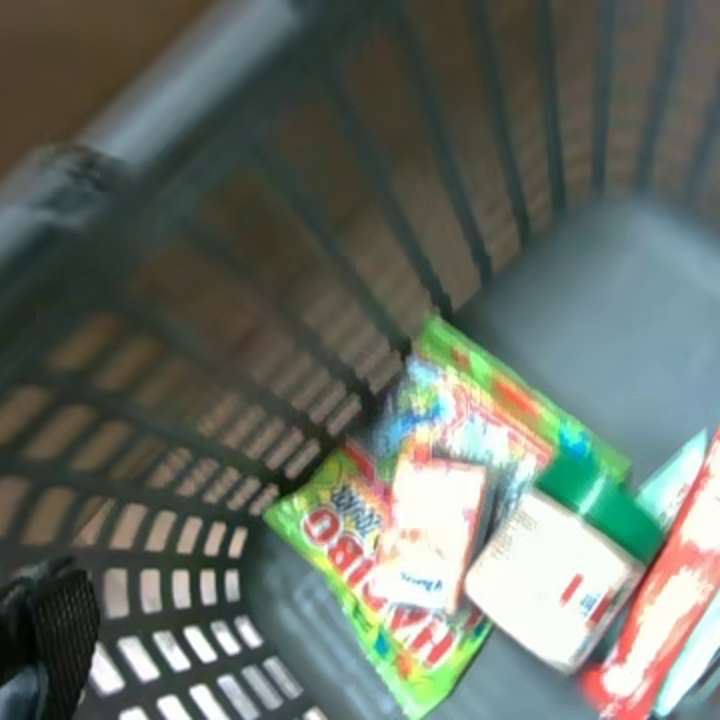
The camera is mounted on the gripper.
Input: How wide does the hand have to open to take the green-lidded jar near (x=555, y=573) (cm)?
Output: 6.3 centimeters
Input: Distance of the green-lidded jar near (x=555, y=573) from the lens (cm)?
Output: 29.1 centimeters
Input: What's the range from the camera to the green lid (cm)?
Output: 31.2 centimeters
